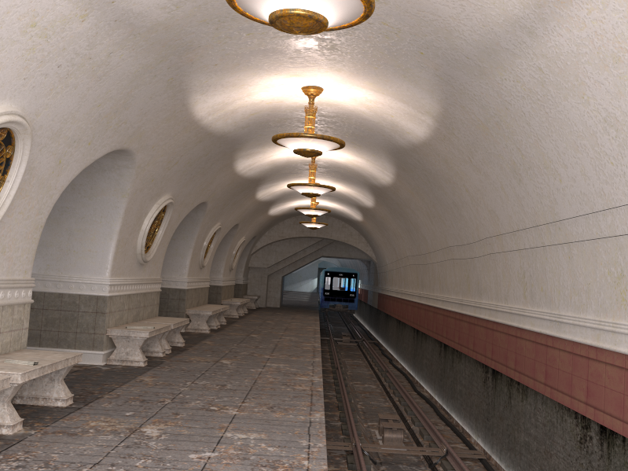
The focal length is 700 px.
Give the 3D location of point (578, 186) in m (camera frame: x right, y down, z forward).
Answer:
(2.43, -0.45, 6.32)

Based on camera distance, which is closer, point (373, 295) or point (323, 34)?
point (323, 34)

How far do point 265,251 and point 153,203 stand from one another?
18.4 m

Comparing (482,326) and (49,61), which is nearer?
(49,61)

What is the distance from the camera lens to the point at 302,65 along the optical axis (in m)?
8.52

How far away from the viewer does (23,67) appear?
5.49 meters

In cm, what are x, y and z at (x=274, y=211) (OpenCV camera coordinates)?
(-135, -84, 2406)

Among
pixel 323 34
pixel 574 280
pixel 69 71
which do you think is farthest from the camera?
pixel 323 34

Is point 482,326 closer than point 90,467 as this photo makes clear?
No

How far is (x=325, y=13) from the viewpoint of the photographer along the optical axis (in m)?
4.52

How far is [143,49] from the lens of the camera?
6667mm

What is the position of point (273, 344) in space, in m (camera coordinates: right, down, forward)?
(-0.83, 2.25, 14.54)

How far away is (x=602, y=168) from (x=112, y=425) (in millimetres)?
4790

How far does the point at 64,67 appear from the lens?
235 inches

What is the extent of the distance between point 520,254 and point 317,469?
4.52 meters

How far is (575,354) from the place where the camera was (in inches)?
271

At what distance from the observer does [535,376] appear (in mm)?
8092

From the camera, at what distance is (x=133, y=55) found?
6671 mm

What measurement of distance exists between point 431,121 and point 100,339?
18.1ft

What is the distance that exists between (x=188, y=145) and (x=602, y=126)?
6600 millimetres

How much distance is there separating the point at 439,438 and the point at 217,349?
4.51 meters

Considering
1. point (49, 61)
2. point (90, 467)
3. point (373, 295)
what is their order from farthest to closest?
point (373, 295), point (49, 61), point (90, 467)

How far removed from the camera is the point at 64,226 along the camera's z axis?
10.0 meters
